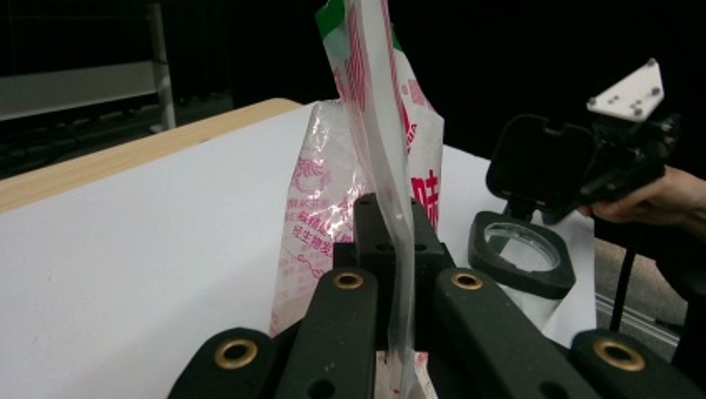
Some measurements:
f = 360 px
the point at 114,143 depth value - 180.5 centimeters
sensor-to-point at 528,178 distance - 30.5 centimeters
extra depth of the point at 79,123 over the point at 42,354 - 168.2 centimeters
further back: the point at 630,78 or the point at 468,278 - the point at 630,78
the point at 227,339 distance to camera - 5.9 centimeters
Euclidean distance the point at 114,143 to the point at 528,178 - 203.6 centimeters
the point at 79,123 → the point at 42,354 length - 216.5 centimeters
